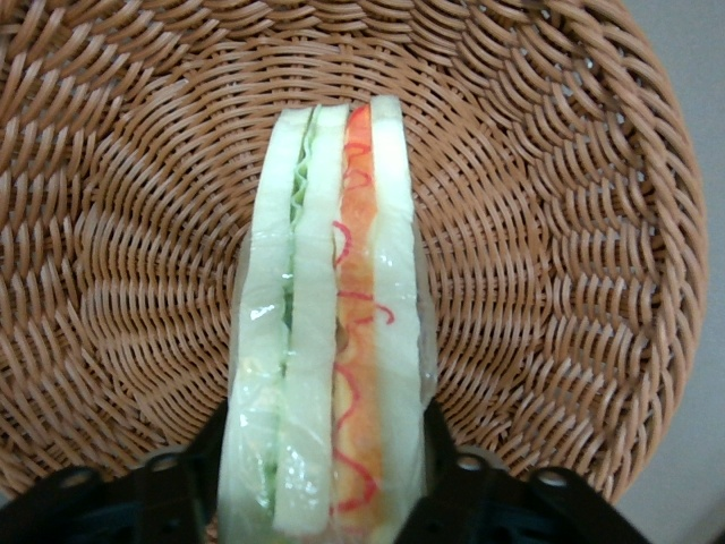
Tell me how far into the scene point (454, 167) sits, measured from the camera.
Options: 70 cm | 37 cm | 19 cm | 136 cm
19 cm

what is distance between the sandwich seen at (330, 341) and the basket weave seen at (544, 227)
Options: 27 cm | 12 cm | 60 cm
12 cm

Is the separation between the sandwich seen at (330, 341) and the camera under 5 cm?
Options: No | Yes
No

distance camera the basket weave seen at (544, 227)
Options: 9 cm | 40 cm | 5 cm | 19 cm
19 cm

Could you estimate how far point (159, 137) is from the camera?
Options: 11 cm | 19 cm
19 cm

